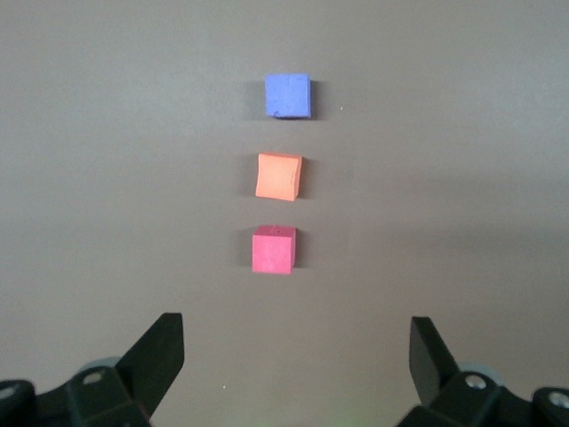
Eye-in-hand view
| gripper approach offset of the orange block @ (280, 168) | 41.5 cm |
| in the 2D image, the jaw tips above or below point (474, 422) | above |
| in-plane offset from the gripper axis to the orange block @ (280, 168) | left: 5.2 cm, up: 6.1 cm |
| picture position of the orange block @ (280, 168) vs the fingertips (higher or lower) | higher |
